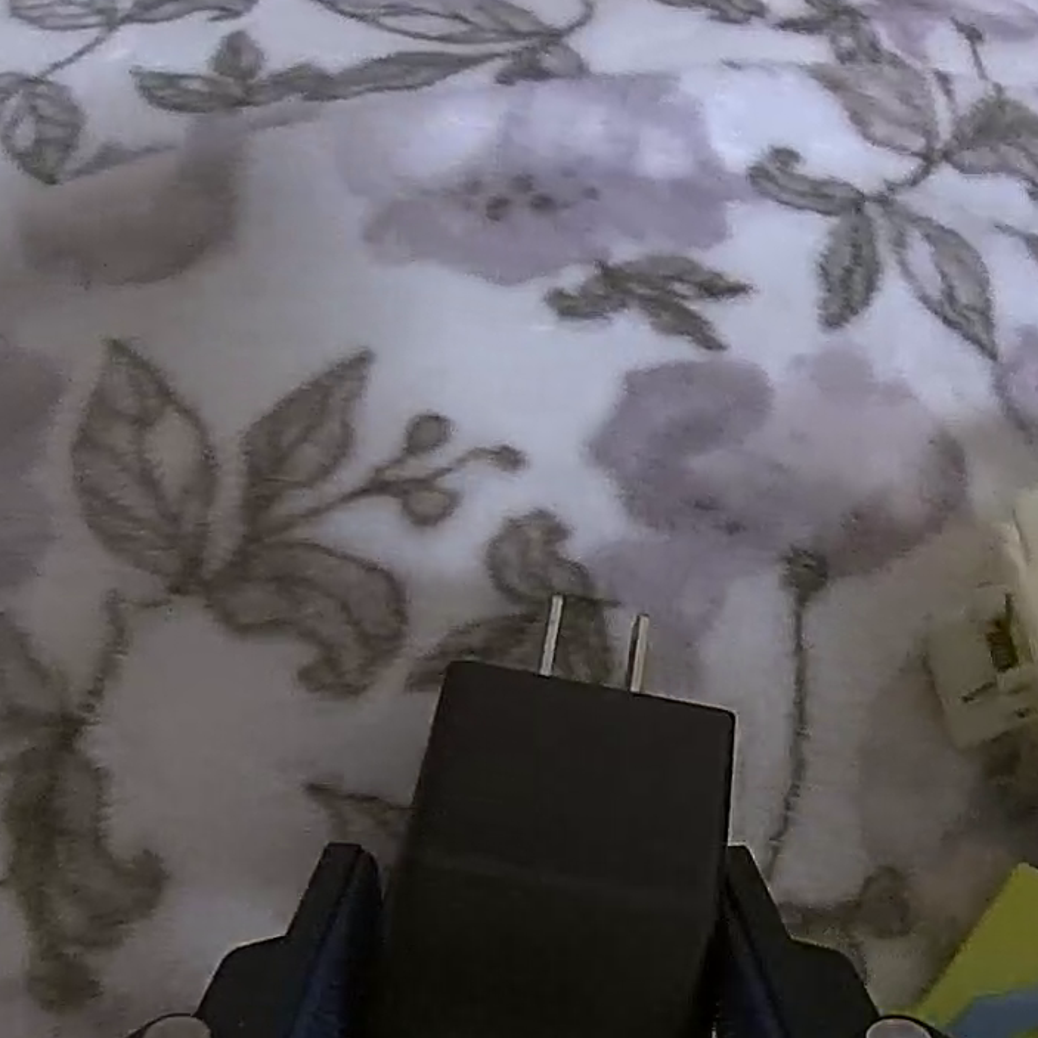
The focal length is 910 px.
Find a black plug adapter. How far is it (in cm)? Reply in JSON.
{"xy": [547, 938], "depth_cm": 9.8}
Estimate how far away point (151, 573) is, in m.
0.141
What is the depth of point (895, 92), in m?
0.165
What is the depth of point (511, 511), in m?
0.147
